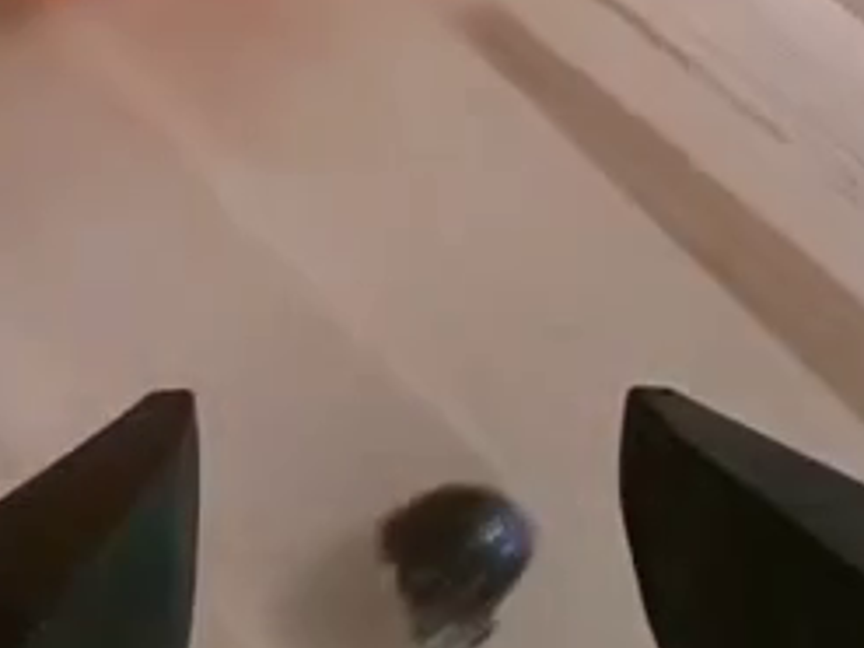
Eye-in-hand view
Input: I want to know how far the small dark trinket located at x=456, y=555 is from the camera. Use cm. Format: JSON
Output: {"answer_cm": 16.4}
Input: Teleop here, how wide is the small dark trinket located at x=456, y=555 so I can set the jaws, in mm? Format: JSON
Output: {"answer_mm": 21}
